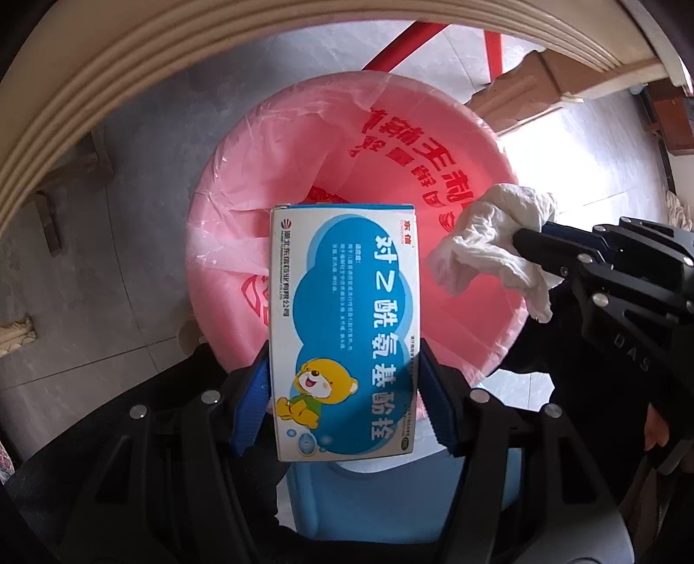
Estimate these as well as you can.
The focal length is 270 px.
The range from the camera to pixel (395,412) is 10.1 centimetres.
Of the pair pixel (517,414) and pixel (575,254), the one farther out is pixel (575,254).
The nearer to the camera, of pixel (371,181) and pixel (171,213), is pixel (371,181).
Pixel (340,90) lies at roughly 14.7 centimetres from the camera.
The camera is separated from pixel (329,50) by 37.7 centimetres.
